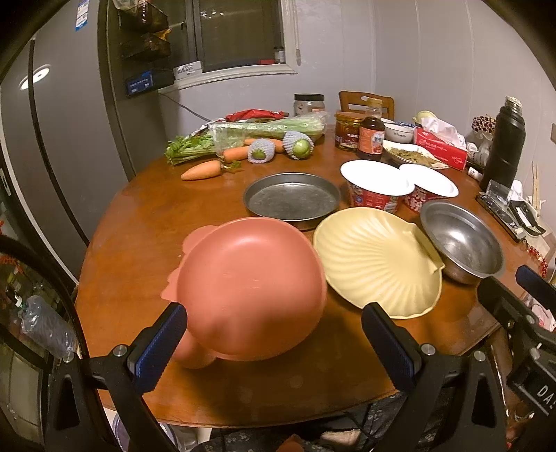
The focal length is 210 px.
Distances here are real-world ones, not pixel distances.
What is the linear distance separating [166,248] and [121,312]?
4.11 inches

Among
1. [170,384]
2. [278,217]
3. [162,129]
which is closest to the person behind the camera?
[170,384]

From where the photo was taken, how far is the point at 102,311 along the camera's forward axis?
18.0 centimetres

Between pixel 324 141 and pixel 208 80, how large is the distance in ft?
3.450

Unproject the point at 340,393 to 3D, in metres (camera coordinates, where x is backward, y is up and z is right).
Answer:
(-0.128, -0.115, 0.049)

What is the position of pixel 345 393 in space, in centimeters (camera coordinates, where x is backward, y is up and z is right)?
(-12.7, -11.5, 5.3)

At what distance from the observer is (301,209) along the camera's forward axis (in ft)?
0.973

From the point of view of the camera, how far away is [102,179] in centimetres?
68.7

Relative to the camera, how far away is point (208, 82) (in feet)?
3.378

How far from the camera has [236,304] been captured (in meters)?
0.186

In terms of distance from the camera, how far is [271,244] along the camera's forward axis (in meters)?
0.226

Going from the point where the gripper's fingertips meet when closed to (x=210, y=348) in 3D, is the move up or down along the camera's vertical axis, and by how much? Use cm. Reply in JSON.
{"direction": "down", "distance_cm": 4.2}

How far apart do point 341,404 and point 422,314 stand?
9.8cm

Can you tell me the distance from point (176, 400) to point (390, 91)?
1698 millimetres

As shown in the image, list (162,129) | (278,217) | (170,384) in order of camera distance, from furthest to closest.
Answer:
(162,129) > (278,217) > (170,384)

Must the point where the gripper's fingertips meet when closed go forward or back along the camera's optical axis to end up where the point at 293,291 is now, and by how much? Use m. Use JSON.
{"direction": "forward", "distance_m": 0.057}

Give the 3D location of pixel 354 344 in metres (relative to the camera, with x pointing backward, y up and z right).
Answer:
(-0.157, -0.086, 0.067)

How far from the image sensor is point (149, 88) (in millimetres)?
647

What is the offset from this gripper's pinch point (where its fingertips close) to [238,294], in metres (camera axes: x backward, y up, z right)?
(-0.062, -0.013, -0.035)

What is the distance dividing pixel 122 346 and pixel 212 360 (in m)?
0.081

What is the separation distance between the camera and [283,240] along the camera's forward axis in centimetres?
22.1

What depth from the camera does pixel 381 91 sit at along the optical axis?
1.110 metres

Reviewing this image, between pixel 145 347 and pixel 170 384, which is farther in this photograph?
pixel 170 384

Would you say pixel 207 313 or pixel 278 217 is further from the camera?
pixel 278 217

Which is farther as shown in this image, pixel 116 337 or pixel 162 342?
pixel 116 337

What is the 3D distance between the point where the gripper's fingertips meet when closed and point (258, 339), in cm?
5.2

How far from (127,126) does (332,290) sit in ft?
3.433
